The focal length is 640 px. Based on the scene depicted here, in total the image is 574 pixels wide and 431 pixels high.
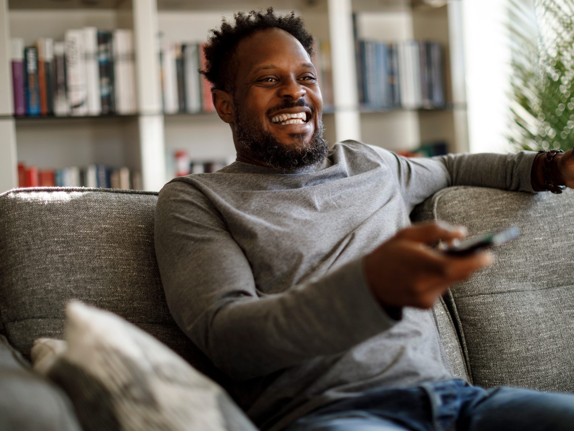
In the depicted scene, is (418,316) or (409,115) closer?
(418,316)

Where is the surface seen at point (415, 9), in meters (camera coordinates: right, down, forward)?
(0.70, -1.12, 3.46)

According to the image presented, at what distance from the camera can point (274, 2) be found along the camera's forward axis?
3099mm

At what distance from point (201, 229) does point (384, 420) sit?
46 centimetres

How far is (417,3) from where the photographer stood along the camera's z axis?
10.9 ft

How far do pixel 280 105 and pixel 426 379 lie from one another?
0.69 metres

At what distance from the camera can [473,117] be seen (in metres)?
3.47

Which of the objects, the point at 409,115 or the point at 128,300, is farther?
the point at 409,115

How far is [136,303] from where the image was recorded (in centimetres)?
127

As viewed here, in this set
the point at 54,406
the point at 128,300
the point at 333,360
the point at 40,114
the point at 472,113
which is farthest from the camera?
the point at 472,113

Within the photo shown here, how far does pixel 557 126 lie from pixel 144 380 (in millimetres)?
2359

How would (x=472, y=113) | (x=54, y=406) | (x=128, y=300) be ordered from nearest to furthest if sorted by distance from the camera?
(x=54, y=406) < (x=128, y=300) < (x=472, y=113)

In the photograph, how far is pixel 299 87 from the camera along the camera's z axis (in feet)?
4.75

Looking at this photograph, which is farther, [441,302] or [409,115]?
[409,115]

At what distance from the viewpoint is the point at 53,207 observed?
4.28ft

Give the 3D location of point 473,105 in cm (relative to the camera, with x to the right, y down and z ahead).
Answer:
(102, -60, 348)

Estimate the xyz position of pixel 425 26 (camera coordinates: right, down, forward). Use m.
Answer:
(0.75, -1.02, 3.44)

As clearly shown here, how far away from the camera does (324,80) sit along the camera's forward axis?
3.14 metres

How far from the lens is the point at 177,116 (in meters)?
3.11

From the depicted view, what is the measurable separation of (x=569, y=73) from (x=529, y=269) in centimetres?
151

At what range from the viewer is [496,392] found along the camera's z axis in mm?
1086

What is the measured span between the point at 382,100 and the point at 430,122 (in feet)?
1.18

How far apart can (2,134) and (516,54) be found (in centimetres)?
229
